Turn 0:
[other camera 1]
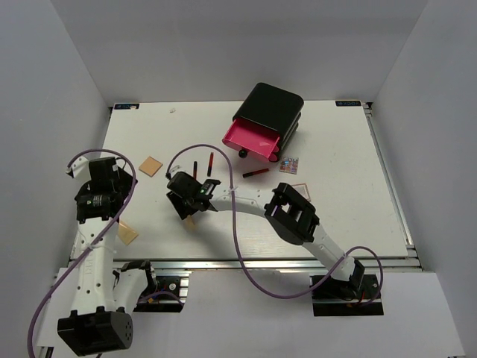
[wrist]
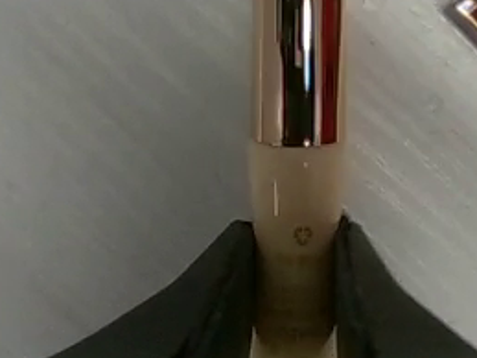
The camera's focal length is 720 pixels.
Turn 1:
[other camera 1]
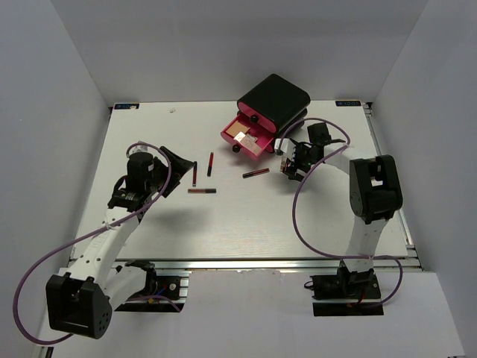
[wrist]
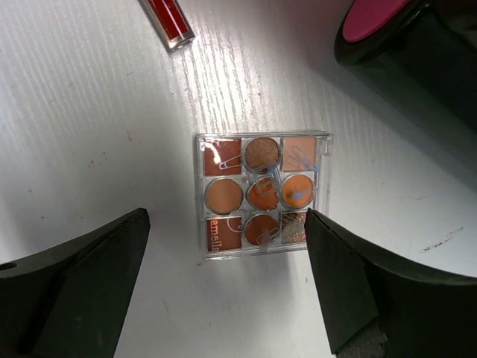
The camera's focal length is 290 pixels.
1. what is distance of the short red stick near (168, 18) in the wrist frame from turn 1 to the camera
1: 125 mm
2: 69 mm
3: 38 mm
1
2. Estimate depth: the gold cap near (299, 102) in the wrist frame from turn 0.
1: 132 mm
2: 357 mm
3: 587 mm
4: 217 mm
1
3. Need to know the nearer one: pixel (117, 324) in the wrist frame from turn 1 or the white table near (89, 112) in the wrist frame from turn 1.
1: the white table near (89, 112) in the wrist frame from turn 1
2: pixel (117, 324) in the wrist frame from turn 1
2
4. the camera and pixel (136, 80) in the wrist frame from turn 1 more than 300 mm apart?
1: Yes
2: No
2
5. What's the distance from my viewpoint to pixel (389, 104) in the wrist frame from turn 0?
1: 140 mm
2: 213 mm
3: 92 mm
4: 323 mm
1
